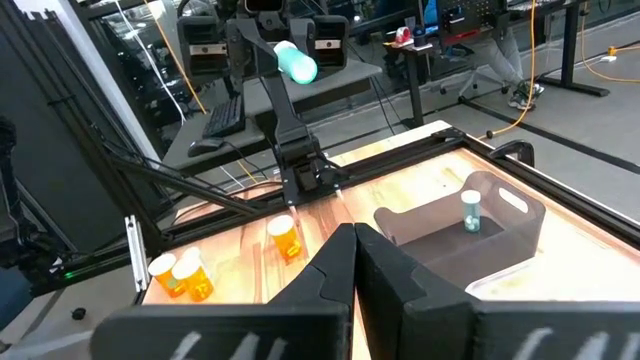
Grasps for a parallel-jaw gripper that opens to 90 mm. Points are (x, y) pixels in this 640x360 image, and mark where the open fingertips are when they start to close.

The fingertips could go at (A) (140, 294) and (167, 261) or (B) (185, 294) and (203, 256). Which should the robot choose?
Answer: B

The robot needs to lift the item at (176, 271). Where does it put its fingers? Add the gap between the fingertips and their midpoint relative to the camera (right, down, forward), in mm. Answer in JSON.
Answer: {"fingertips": [[156, 288], [203, 256]], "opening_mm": 89, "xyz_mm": [-257, 162, 564]}

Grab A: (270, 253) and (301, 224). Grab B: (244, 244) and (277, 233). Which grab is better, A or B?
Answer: A

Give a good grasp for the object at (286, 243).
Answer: [[268, 245], [302, 229]]

